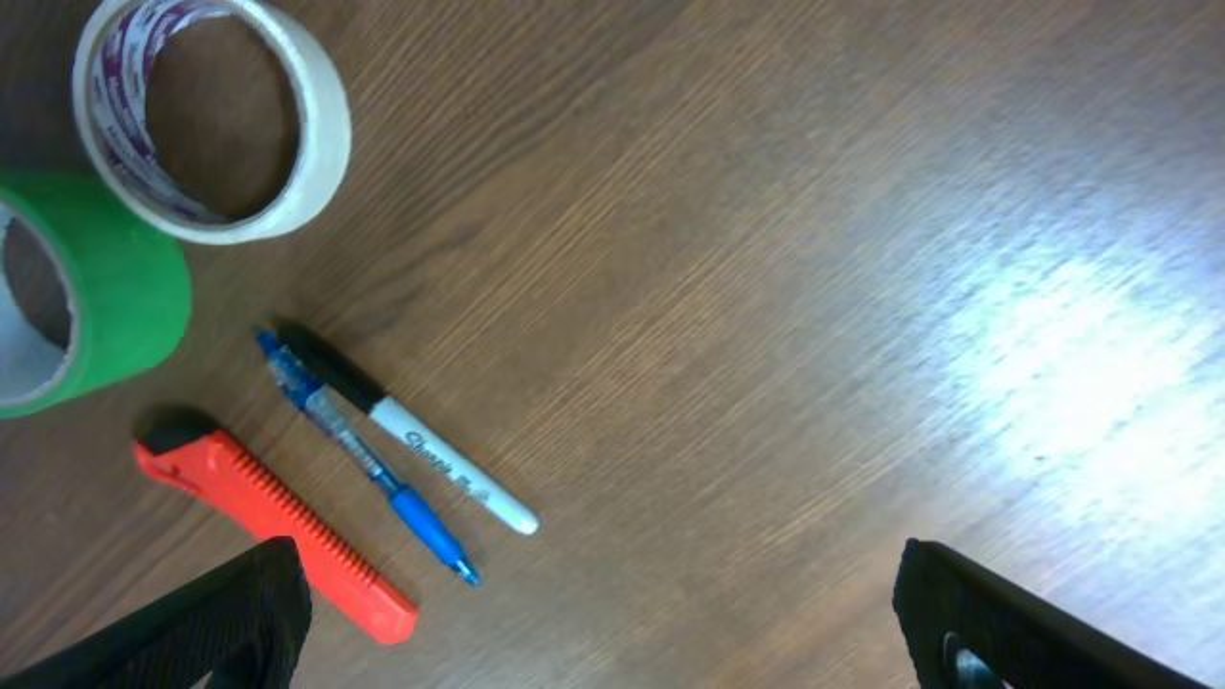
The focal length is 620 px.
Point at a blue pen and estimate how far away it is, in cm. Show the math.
Pixel: (299, 383)
Edge pixels: (259, 341), (477, 574)
Span in pixels = sqrt((477 - 259)^2 + (574 - 341)^2) = 319 px
Actual span: about 13.9 cm
Distance from the camera = focal length * actual span / span in pixels = 620 * 13.9 / 319 = 27.0 cm
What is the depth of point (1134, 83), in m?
0.221
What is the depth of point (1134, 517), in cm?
26.2
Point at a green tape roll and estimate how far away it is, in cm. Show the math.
Pixel: (121, 266)
Edge pixels: (95, 180), (95, 387)
Span in pixels = 387 - 180 = 207 px
Actual span: about 7.8 cm
Distance from the camera = focal length * actual span / span in pixels = 620 * 7.8 / 207 = 23.4 cm
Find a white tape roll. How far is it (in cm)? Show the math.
Pixel: (146, 31)
Edge pixels: (77, 122), (349, 122)
Span in pixels = 349 - 77 = 272 px
Actual span: about 9.3 cm
Distance from the camera = focal length * actual span / span in pixels = 620 * 9.3 / 272 = 21.2 cm
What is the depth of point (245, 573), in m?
0.079
